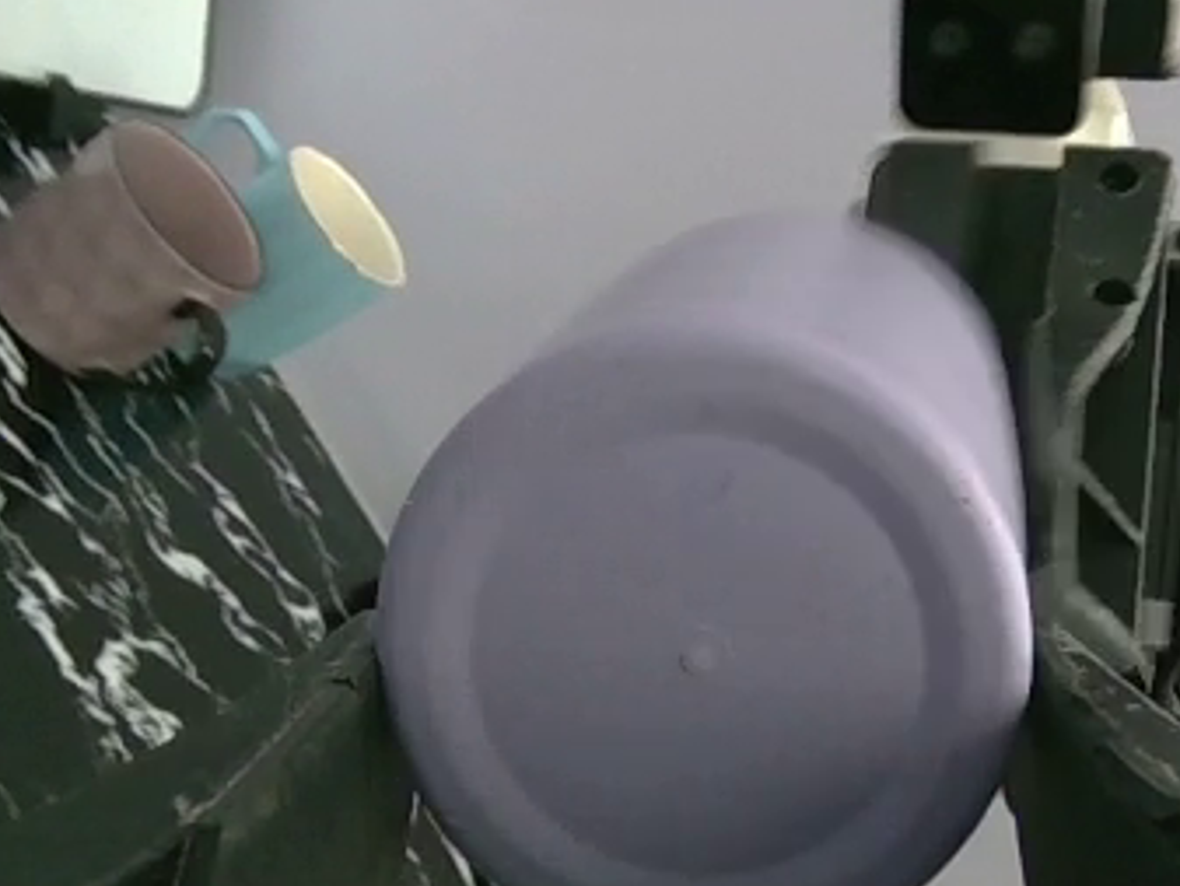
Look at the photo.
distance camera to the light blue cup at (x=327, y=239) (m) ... 0.65
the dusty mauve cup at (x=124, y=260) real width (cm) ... 11
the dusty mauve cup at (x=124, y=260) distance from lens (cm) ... 57
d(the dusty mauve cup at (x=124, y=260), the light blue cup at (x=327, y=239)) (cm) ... 10
